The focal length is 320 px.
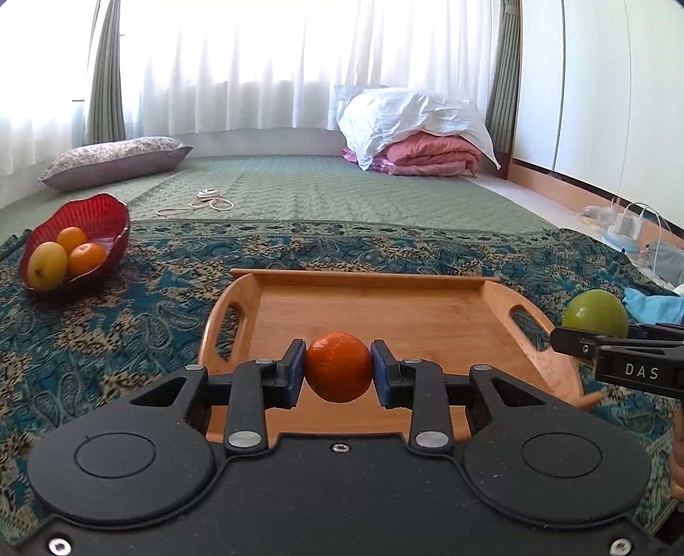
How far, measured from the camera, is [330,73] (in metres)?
1.424

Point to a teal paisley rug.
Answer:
(141, 325)

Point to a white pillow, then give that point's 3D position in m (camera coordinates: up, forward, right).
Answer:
(411, 116), at (0.683, 1.282, 0.316)

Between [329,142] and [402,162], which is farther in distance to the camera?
[329,142]

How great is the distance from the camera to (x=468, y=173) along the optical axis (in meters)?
1.399

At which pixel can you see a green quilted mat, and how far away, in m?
(342,193), 0.943 m

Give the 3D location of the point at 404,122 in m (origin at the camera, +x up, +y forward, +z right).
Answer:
(0.643, 1.277, 0.281)

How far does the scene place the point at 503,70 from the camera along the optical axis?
4.607 feet

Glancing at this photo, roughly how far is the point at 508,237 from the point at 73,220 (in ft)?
3.014

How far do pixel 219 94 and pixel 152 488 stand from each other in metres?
1.744

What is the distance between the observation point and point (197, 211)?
693 mm

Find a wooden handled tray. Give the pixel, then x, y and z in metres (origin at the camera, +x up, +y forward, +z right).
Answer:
(385, 308), at (-0.046, 0.377, 0.054)

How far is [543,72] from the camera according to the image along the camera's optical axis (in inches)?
44.32

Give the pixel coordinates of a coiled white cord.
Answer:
[210, 201]

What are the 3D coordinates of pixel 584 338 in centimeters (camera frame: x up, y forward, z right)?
(-4.4, 15.7, 15.7)

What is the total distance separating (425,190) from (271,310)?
34.39 inches

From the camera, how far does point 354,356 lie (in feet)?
0.447

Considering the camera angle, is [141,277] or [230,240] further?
[230,240]

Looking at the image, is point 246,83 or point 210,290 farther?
point 246,83

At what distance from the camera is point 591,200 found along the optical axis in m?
1.009

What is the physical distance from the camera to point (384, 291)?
0.409 metres

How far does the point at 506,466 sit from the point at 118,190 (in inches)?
47.86

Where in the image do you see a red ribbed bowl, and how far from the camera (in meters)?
[92,214], 0.429 meters
